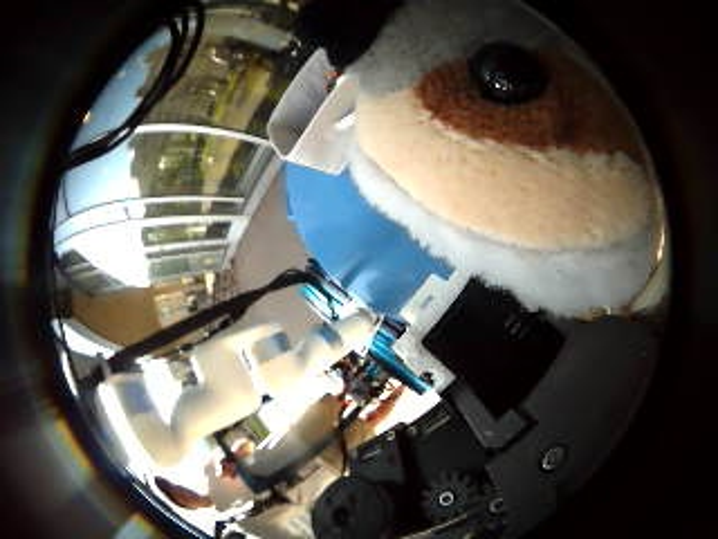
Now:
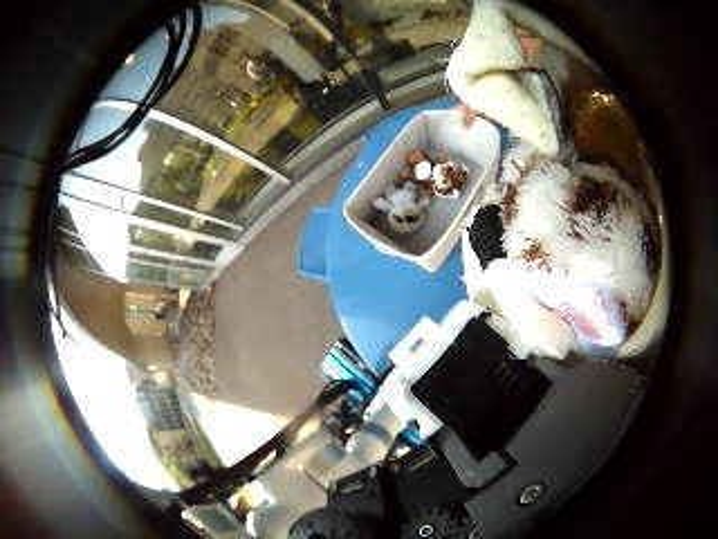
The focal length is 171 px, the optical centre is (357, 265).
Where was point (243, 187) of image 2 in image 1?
[238, 162]
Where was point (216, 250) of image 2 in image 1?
[226, 227]
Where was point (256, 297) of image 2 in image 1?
[269, 260]
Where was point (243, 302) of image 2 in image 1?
[259, 268]
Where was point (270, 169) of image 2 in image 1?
[256, 138]
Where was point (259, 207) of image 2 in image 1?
[254, 175]
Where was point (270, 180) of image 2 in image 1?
[258, 148]
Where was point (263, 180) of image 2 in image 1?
[253, 150]
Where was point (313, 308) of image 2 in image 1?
hidden
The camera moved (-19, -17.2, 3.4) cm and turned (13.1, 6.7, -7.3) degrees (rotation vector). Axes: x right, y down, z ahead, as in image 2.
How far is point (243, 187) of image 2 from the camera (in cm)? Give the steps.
In image 1: (238, 162)
Lens distortion: too large to triangulate
Depth by eye: about 169.2 cm
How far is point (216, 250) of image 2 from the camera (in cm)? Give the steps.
In image 1: (226, 227)
Lens distortion: too large to triangulate
Depth by eye: about 251.5 cm
